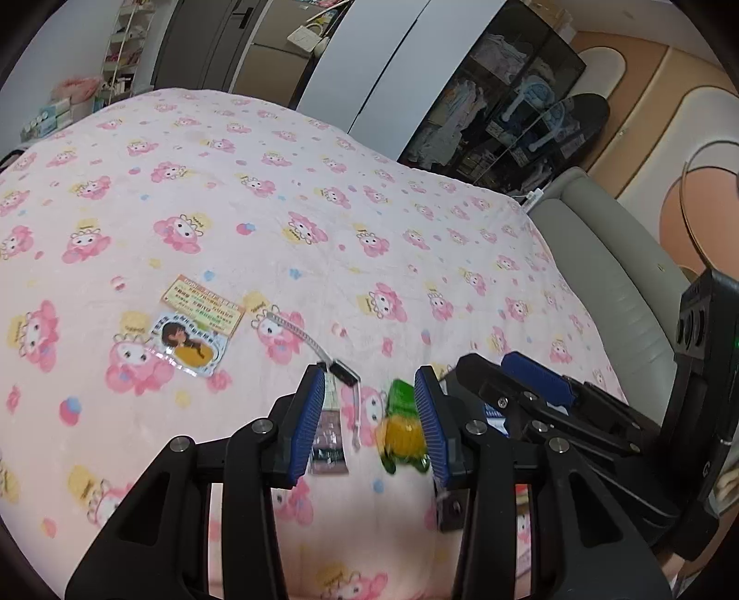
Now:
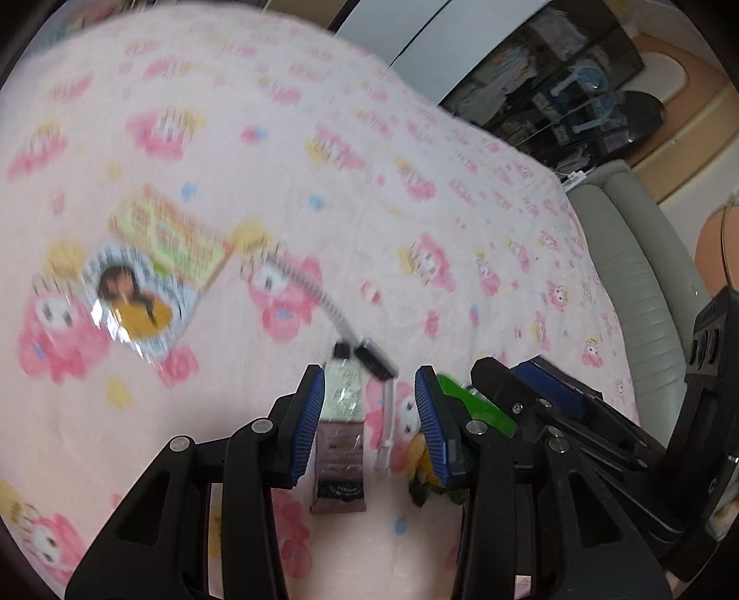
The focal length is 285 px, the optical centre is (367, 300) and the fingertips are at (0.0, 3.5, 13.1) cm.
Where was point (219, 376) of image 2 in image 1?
[245, 386]
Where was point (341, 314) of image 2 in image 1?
[318, 345]
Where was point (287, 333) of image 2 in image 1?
[284, 359]
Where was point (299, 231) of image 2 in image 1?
[286, 293]
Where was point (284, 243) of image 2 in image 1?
[277, 306]
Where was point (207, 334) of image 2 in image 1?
[235, 362]
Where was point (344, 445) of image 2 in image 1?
[326, 425]
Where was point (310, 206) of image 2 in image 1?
[291, 276]
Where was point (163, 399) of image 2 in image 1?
[212, 400]
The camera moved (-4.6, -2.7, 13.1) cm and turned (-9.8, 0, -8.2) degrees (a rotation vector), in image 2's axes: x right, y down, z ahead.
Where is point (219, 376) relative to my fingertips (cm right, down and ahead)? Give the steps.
Match in image 1: (245, 386)
Lens distortion: large, but it mostly cancels out here
Without the rotation = (245, 386) rotated by (9.8, 0, 8.2) degrees = (241, 318)
Shift in y = 318 - 376 = -58 px
Pixels from centre = 318 - 300 = 18 px
Depth = (focal length × move down - pixels from centre × move ahead) / shift = (285 × (-2.7) - 18 × 13.1) / (-58) = (-769.5 - 235.8) / (-58) = -1005.3 / (-58) = 17.3 cm
Right of the camera ≈ -10.3 cm
Down from the camera ≈ 5.3 cm
From the fingertips = (right, down, depth) - fingertips = (-10.3, 5.3, 17.3) - (0.0, 3.5, 13.1) = (-10.3, 1.8, 4.2) cm
Is that point where the fingertips would close? no
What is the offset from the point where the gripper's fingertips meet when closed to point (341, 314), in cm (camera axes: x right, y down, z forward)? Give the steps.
Match in image 1: (318, 345)
Lens distortion: small
Without the rotation = (318, 345) rotated by (9.8, 0, 8.2) degrees = (316, 289)
Shift in x = 316 - 341 = -25 px
Pixels from centre = 316 - 367 = -51 px
Depth = (focal length × move right - pixels from centre × move ahead) / shift = (285 × (-4.6) - (-51) × 13.1) / (-25) = (-1311 - (-668.1)) / (-25) = -642.9 / (-25) = 25.7 cm
Right of the camera = (x - centre x) × depth / focal length = (341 - 367) × 25.7 / 285 = -2.3 cm
Down from the camera = (y - centre y) × depth / focal length = (314 - 300) × 25.7 / 285 = 1.3 cm
From the fingertips = (right, down, depth) - fingertips = (-2.3, 1.3, 25.7) - (0.0, 3.5, 13.1) = (-2.3, -2.2, 12.6) cm
Is that point where the fingertips would close? no
